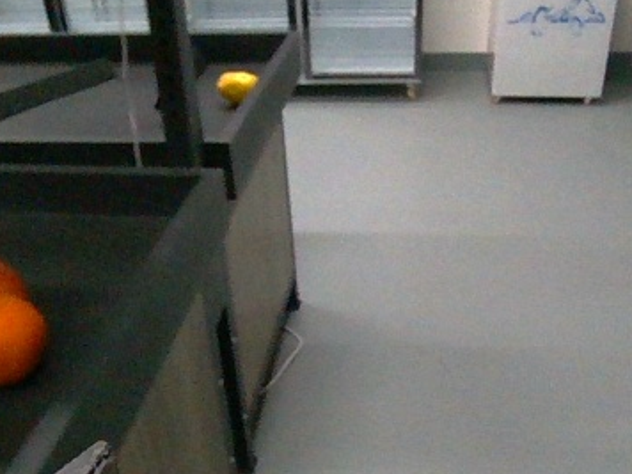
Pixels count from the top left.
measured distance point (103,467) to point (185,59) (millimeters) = 981
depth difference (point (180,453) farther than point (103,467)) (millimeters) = 934
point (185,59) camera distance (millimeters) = 1022
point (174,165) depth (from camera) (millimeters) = 1063
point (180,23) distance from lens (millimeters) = 1000
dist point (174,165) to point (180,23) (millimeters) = 196
